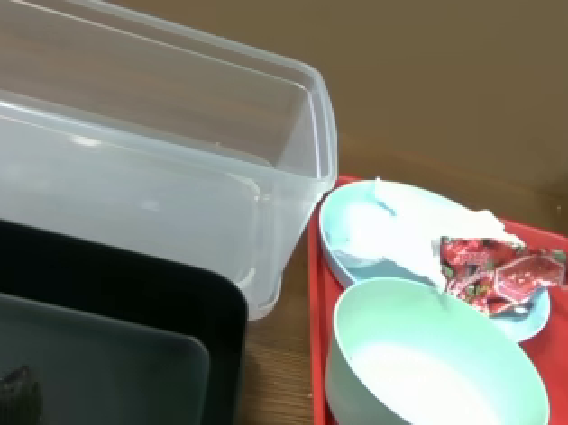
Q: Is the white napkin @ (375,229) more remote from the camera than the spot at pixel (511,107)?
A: no
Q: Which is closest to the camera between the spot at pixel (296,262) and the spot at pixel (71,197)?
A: the spot at pixel (71,197)
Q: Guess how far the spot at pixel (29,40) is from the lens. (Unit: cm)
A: approximately 43.4 cm
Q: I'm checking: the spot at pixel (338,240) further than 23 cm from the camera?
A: yes
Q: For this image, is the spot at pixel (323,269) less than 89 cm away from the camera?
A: yes
